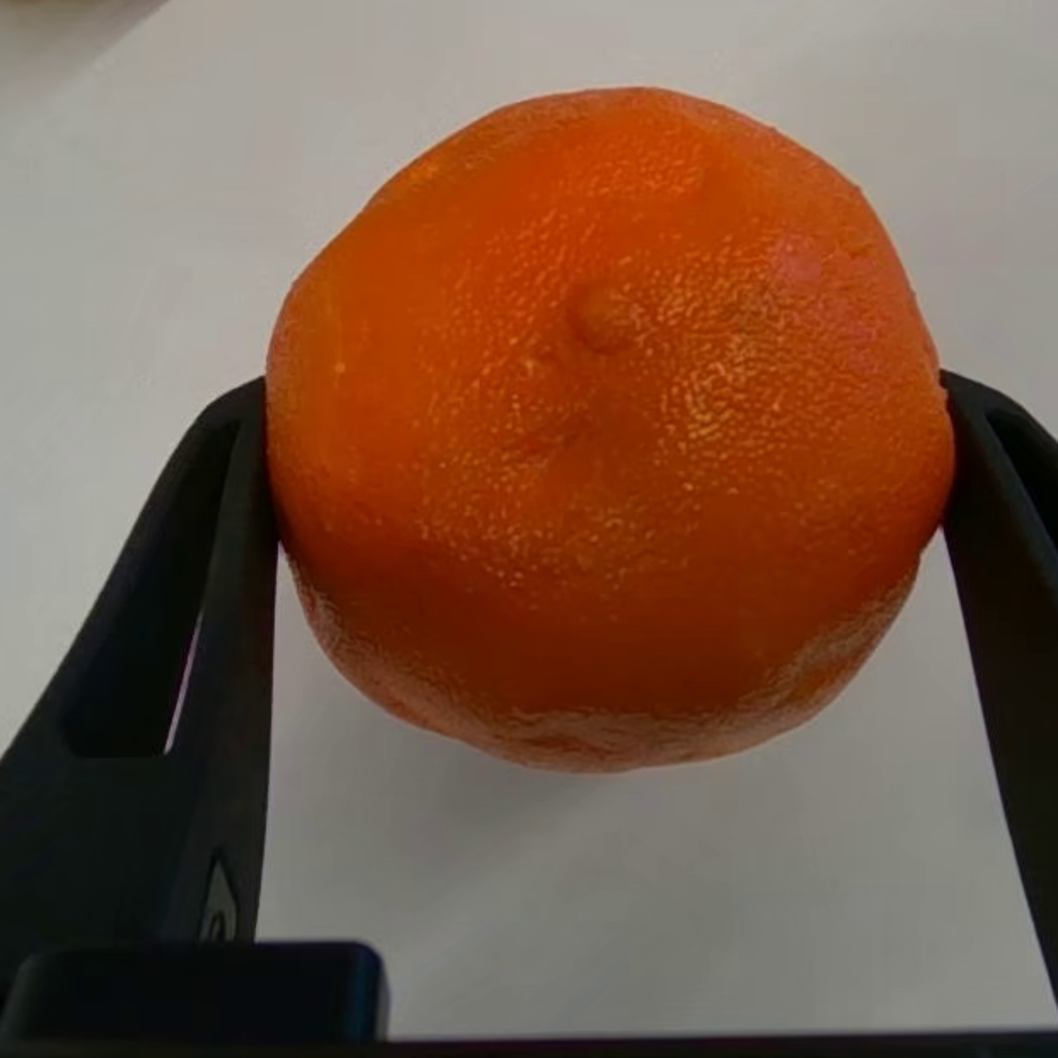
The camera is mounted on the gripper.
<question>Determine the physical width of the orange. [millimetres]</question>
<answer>63 millimetres.</answer>
